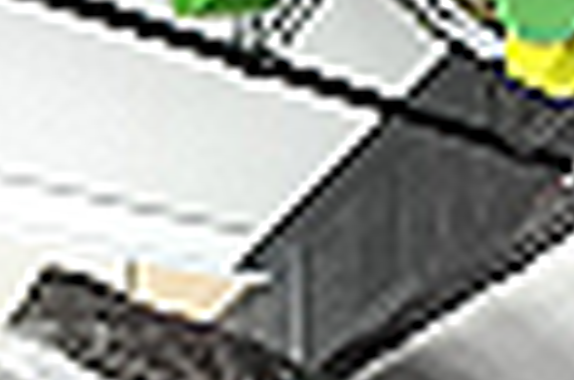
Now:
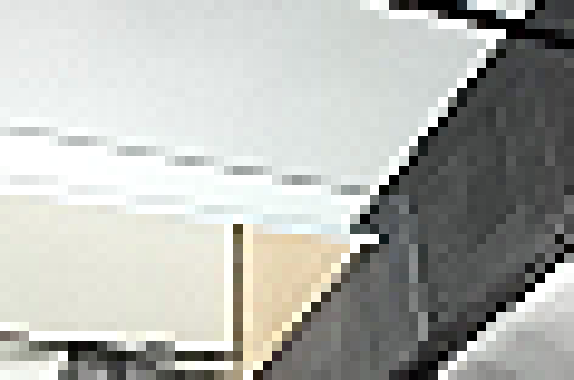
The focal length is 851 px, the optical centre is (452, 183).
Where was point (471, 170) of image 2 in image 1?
[364, 225]
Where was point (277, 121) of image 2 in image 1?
[155, 156]
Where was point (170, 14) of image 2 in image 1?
[30, 36]
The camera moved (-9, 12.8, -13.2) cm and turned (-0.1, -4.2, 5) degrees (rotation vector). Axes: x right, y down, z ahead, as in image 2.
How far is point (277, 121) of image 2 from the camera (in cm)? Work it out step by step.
In image 1: (155, 156)
Lens distortion: small
Corrected for the turn = (155, 156) rotated by (0.1, 4.2, -5) degrees = (222, 178)
Parallax in y = 178 - 121 = 57 px
Pixels from centre = 178 - 183 = -5 px
Depth = (focal length × move down - pixels from centre × move ahead) / parallax = (851 × 12.8 - (-5) × (-13.2)) / 57 = (10892.8 - 66) / 57 = 10826.8 / 57 = 189.9 cm
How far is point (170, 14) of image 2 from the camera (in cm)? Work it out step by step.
In image 1: (30, 36)
Lens distortion: small
Corrected for the turn = (30, 36) rotated by (0.1, 4.2, -5) degrees = (94, 73)
Parallax in x = 94 - 170 = -76 px
Pixels from centre = 94 - 452 = -358 px
Depth = (focal length × move right - pixels from centre × move ahead) / parallax = (851 × (-9) - (-358) × (-13.2)) / (-76) = (-7659 - 4725.6) / (-76) = -12384.6 / (-76) = 163.0 cm
